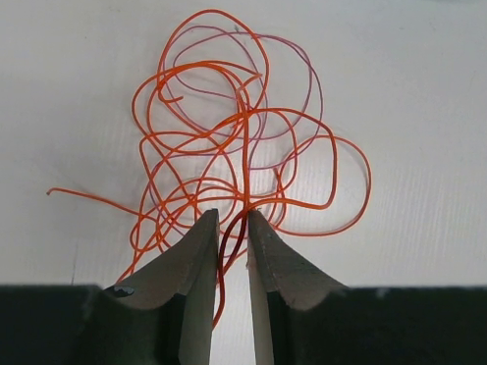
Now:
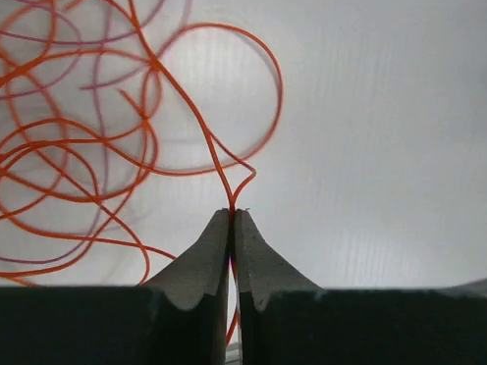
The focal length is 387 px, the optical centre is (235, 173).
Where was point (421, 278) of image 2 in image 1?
out of view
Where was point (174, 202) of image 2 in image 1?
hidden
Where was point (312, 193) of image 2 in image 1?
[390, 270]
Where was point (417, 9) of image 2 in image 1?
[474, 143]
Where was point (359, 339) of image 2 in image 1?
on the gripper
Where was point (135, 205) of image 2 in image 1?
hidden
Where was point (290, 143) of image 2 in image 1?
[375, 225]
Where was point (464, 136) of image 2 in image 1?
out of view
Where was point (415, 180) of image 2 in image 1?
[479, 279]
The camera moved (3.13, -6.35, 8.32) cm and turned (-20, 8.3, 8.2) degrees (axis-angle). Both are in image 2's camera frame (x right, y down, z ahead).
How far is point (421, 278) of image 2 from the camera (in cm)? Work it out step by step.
In image 1: out of view, so can't triangulate
Estimated depth ≈ 32.6 cm
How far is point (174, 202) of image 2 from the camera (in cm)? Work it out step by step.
In image 1: hidden, so can't triangulate
Estimated depth ≈ 21.8 cm
